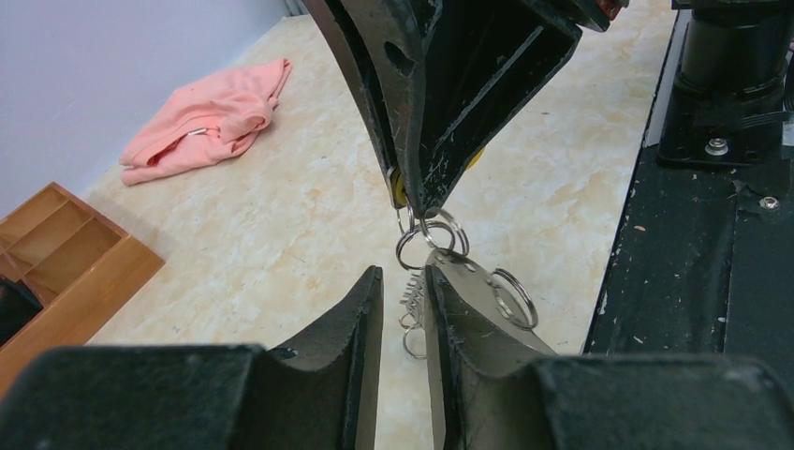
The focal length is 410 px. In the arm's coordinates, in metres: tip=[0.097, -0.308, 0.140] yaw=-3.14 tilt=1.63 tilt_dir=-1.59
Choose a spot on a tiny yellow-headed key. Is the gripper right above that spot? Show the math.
Tiny yellow-headed key: at (399, 190)
Spot straight below the gripper: (471, 402)
Offset right in the picture ≈ 0.006 m, after correcting for the viewing angle (in raw pixels, the point is left of the landing spot)
Offset up in the picture ≈ 0.020 m
Picture right, in the arm's axes = (cos(yaw), sin(yaw)) = (cos(-3.14), sin(-3.14)) = (-1.000, -0.002)
Picture up, in the arm's axes = (-sin(yaw), cos(yaw)) = (0.002, -1.000)
Move = offset right × picture right + offset up × picture up = 0.006 × (-1.000, -0.002) + 0.020 × (0.002, -1.000) = (-0.006, -0.020) m
Goal = tip + move = (0.097, -0.308) + (-0.006, -0.020) = (0.091, -0.328) m
Distance to move = √((-0.006)² + (-0.020)²) = 0.021 m
Lined up (within 0.02 m)? 0.021 ≥ 0.02, so no
